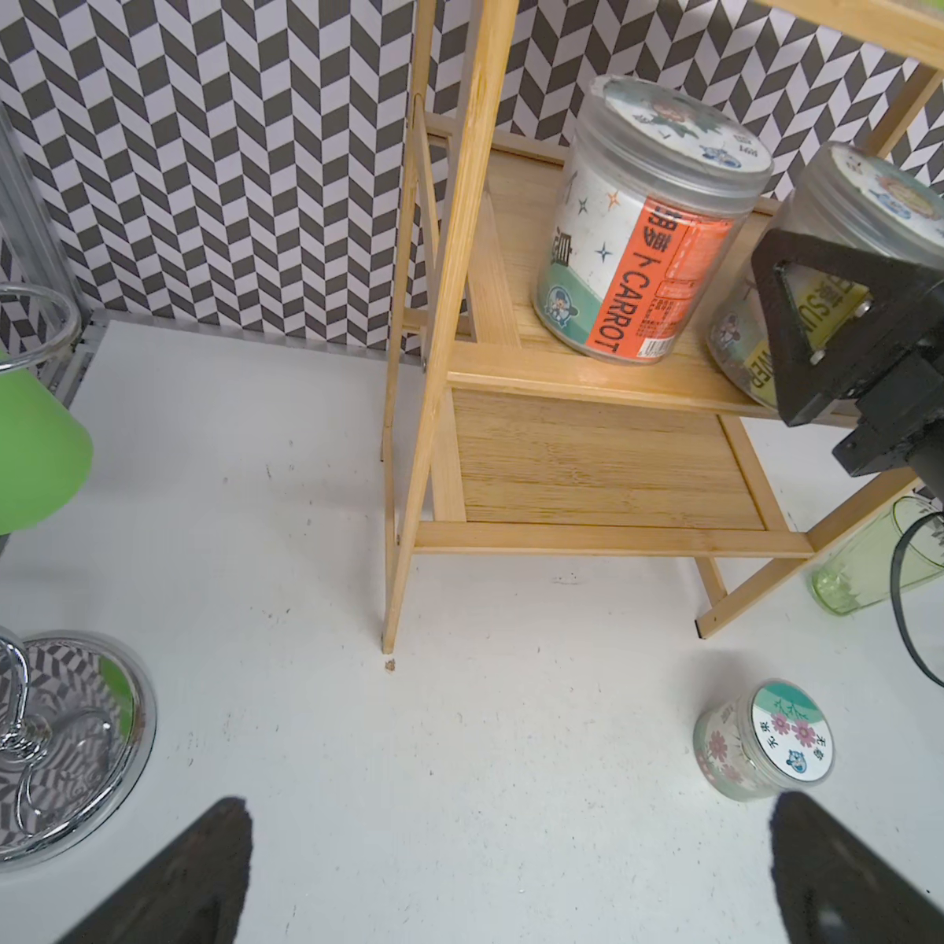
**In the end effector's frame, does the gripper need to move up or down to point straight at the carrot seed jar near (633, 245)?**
Up

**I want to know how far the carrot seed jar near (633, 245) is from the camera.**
21.9 centimetres

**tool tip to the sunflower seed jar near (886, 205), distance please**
27.7 centimetres

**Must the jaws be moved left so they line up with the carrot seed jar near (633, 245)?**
No

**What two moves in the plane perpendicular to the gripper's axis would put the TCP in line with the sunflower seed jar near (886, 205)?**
Right: 17.1 centimetres, up: 9.5 centimetres

